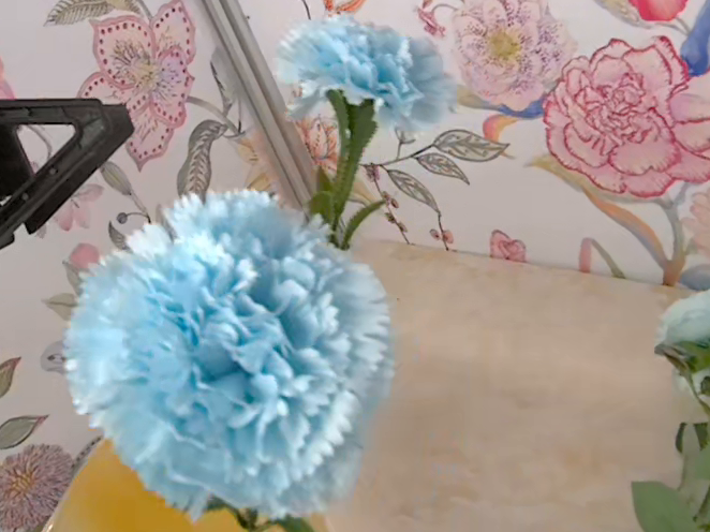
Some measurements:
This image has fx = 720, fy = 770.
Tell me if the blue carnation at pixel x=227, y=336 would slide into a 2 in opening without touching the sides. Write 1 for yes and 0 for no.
0

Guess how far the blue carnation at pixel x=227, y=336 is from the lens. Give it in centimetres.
17.2 cm.

